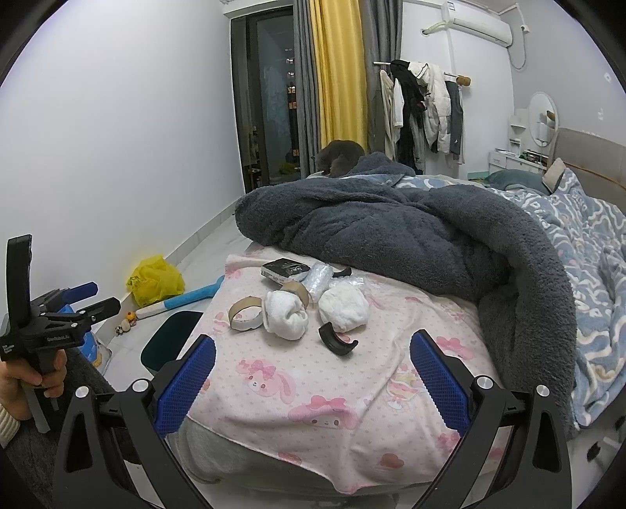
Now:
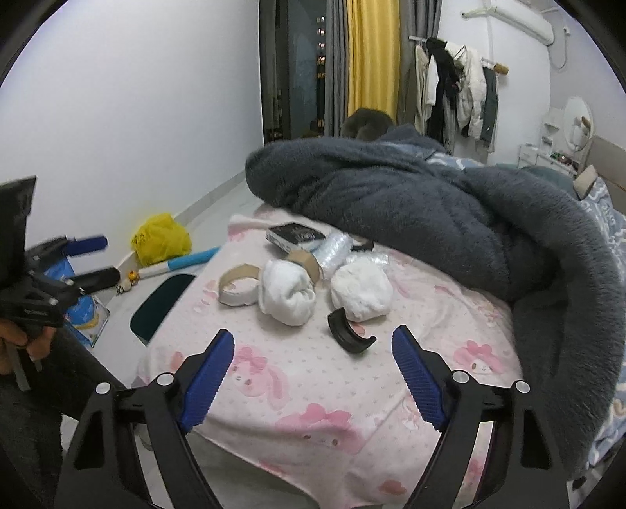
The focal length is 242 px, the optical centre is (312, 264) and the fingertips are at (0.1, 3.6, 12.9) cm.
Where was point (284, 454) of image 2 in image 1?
[298, 441]
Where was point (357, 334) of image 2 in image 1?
[343, 341]
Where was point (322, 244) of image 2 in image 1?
[308, 275]
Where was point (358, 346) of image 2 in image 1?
[344, 349]
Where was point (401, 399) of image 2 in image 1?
[383, 384]
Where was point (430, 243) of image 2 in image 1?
[399, 264]
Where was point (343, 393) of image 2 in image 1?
[338, 385]
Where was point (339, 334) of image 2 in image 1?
[329, 343]
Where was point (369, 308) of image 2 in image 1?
[351, 321]
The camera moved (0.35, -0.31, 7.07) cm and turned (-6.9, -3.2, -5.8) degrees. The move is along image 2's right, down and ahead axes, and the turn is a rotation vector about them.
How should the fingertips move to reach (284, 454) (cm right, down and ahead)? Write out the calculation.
Match in image 1: (298, 441)
Lens distortion: too large to triangulate
Depth ~ 16.1 cm
Right of the camera ~ -2.4 cm
Down from the camera ~ 16.5 cm
From the fingertips = (right, down, depth) - fingertips = (-2.4, 16.5, 16.1) - (0.1, 3.6, 12.9) = (-2.5, 12.9, 3.2) cm
Is that point where the fingertips would close? no
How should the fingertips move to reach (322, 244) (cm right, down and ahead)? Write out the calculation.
Match in image 1: (308, 275)
Lens distortion: small
Corrected for the turn = (308, 275) rotated by (6.9, 3.2, 5.8) degrees = (322, 246)
Parallax in y = 246 - 244 = 2 px, too small to triangulate
Depth ~ 30.8 cm
Right of the camera = (x - centre x) * depth / focal length = (322 - 312) * 30.8 / 242 = 1.3 cm
Down from the camera = (y - centre y) * depth / focal length = (244 - 264) * 30.8 / 242 = -2.5 cm
From the fingertips = (right, down, depth) - fingertips = (1.3, -2.5, 30.8) - (0.1, 3.6, 12.9) = (1.2, -6.1, 17.9) cm
Is that point where the fingertips would close? no
